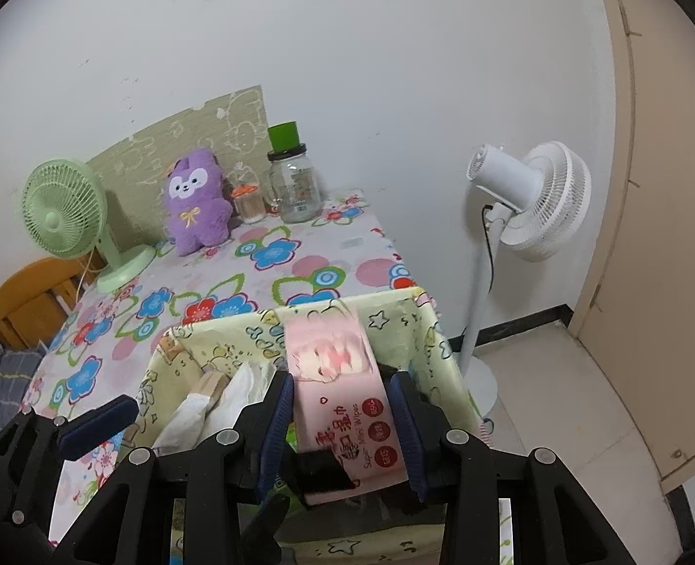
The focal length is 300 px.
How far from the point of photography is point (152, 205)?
60.0 centimetres

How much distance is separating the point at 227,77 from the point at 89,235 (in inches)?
16.54

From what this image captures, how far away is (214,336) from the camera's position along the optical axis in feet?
0.653

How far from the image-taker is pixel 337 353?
12.9cm

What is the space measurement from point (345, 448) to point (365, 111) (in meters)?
0.647

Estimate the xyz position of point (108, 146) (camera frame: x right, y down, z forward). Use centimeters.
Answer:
(-55.7, -33.7, 48.5)

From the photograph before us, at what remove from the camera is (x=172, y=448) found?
134 mm

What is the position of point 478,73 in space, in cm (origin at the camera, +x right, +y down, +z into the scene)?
(31.3, -50.6, 53.8)

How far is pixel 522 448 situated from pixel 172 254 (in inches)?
45.62

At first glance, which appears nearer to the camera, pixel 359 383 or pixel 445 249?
pixel 359 383

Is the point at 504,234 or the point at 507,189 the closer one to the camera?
the point at 507,189

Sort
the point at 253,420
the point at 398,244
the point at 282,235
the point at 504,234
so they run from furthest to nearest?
the point at 398,244, the point at 504,234, the point at 282,235, the point at 253,420

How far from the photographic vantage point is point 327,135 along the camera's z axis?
59.7 cm

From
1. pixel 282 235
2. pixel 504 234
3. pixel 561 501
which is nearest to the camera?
pixel 561 501

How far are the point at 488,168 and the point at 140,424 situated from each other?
0.638 meters

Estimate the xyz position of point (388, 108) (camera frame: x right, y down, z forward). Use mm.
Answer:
(91, -386, 579)

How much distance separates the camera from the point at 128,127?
480 millimetres

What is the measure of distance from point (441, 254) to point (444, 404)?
0.731 meters

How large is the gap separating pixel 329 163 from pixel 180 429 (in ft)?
1.992

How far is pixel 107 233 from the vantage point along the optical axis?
0.501 metres

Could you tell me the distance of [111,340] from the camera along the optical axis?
1.185 feet

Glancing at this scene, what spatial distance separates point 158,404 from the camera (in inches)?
6.33

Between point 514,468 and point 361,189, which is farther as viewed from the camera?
point 361,189
